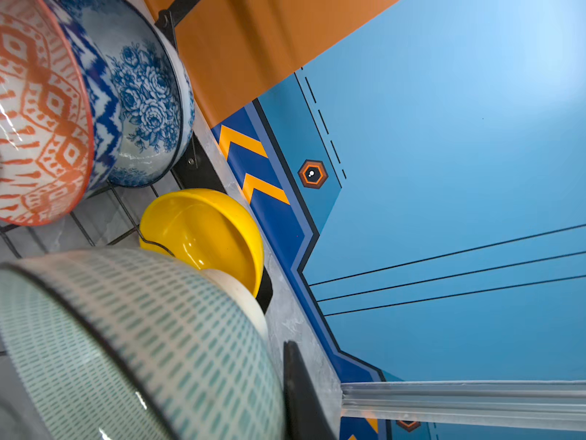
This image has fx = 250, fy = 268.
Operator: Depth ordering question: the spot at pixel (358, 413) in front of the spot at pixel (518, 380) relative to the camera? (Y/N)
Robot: N.
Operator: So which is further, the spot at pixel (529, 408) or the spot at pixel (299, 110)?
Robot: The spot at pixel (529, 408).
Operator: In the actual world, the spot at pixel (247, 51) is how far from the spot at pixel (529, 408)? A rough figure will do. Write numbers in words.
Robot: Sixty-seven centimetres.
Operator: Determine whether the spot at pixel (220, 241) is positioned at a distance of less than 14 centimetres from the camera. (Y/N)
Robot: N.
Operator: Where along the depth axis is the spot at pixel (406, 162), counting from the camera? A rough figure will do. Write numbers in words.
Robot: Thirty-six centimetres.
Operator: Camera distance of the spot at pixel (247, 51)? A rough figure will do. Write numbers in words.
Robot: Thirty-four centimetres.
